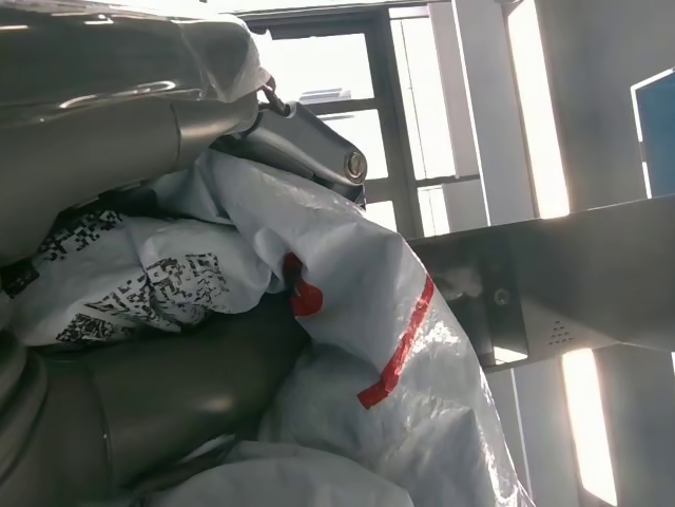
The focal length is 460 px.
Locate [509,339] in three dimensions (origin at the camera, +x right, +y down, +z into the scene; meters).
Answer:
(0.188, 0.094, 0.497)

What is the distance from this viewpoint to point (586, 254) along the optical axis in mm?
511

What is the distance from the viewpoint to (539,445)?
2696 mm

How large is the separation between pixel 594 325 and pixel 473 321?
5.77 inches

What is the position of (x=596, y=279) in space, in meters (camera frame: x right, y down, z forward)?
(0.290, 0.029, 0.512)

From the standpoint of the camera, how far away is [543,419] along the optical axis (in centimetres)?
268.9

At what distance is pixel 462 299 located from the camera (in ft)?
1.59

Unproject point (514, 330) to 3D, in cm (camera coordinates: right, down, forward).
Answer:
(19.3, 8.4, 49.8)

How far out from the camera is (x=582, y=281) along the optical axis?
0.51 metres

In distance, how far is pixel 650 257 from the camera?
50.3 cm

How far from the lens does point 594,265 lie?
51.2 cm

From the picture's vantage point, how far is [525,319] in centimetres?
49.8

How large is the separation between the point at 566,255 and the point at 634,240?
7.5 centimetres

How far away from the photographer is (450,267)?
1.588ft
